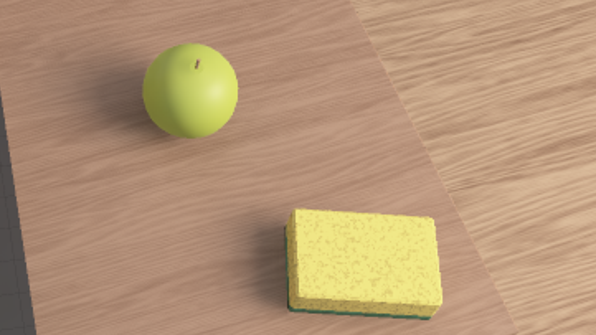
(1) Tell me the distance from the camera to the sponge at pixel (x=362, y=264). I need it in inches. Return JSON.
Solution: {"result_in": 36.0}
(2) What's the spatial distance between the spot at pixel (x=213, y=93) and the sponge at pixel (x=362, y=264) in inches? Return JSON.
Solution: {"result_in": 6.0}
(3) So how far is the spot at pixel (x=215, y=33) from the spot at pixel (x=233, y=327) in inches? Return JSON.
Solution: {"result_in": 9.3}
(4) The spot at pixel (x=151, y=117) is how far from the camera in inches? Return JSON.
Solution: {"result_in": 37.2}
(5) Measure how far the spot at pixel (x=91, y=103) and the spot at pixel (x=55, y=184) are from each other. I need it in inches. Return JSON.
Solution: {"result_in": 2.8}
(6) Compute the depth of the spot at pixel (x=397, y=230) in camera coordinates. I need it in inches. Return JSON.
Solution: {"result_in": 36.8}
